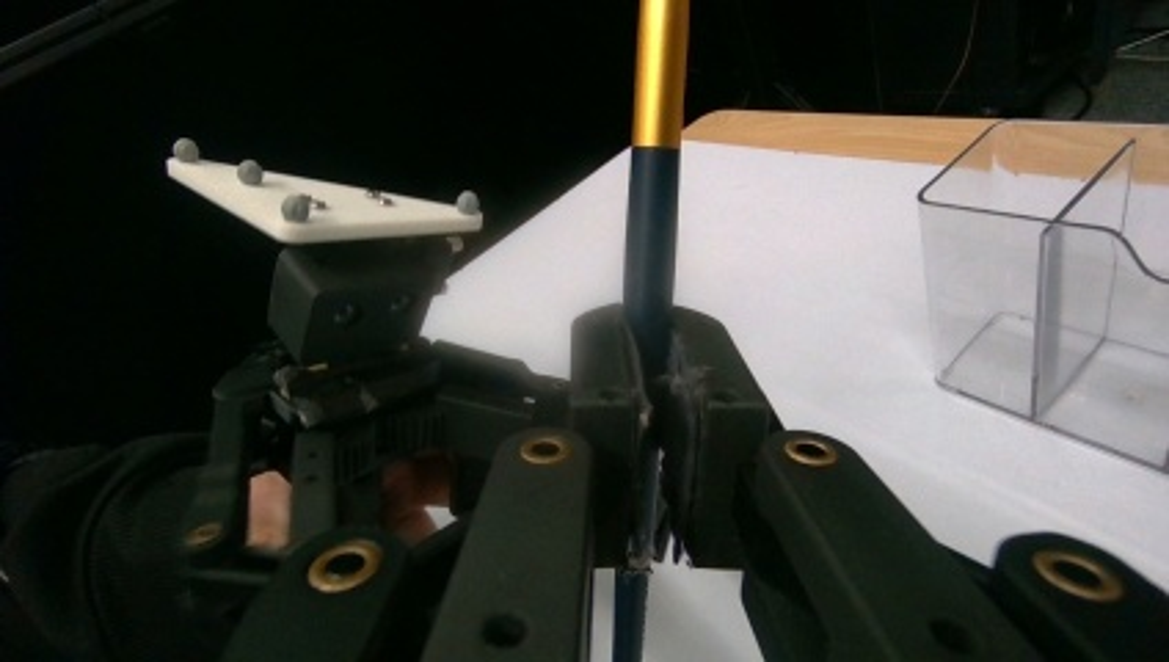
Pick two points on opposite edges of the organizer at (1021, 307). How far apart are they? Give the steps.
True size: about 11.7 cm
Edges: (1043, 122), (1043, 423)
Size in the image = 423 - 122 = 301 px
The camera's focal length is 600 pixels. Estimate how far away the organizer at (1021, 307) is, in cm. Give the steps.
Depth = focal length * true size / size in the image = 600 * 11.7 / 301 = 23.3 cm
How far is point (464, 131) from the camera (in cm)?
100.6
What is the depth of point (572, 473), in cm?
6.6
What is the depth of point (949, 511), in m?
0.232
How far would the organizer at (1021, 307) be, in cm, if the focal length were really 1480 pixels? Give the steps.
Depth = focal length * true size / size in the image = 1480 * 11.7 / 301 = 57.5 cm
